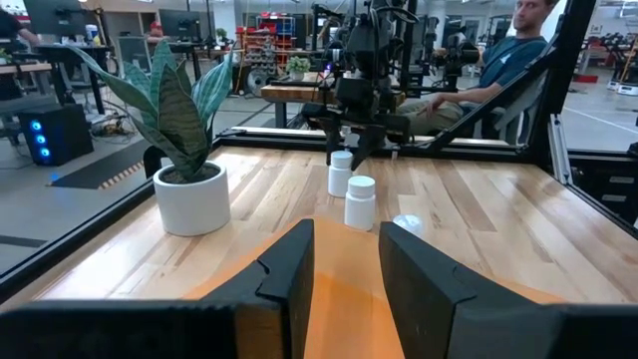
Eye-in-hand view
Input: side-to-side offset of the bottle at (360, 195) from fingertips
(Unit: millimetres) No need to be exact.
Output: 41 right
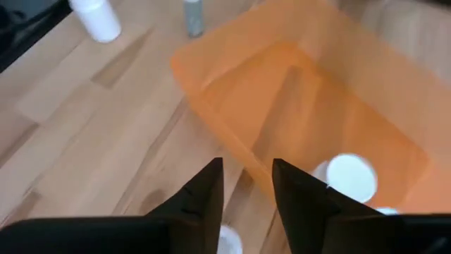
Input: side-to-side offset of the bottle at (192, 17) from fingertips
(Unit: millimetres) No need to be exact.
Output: 58 left
